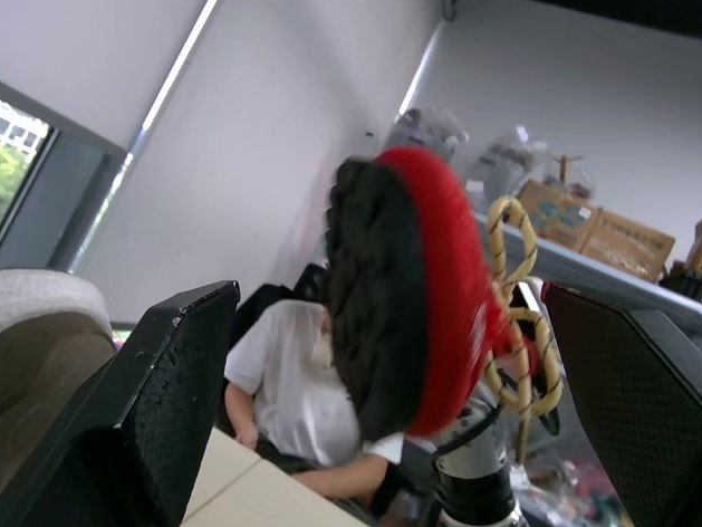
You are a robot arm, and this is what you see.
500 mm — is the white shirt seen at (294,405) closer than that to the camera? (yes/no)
no
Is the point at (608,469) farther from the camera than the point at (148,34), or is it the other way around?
As for the point at (608,469) and the point at (148,34), the farther away is the point at (148,34).
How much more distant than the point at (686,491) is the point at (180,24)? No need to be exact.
Along the optical axis, the point at (180,24) is offset behind the point at (686,491) by 1009 mm.
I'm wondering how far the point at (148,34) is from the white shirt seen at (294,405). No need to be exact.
The vector from the white shirt seen at (294,405) to the point at (148,34) has a length of 954 mm.
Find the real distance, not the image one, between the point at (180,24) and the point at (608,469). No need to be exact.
The real-world distance between the point at (180,24) and the point at (608,469) is approximately 1263 mm.
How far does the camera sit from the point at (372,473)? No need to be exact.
Measured from the camera, the point at (372,473) is 1008 mm away.
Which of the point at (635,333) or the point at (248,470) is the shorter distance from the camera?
Between the point at (635,333) and the point at (248,470), the one that comes first in depth is the point at (635,333).
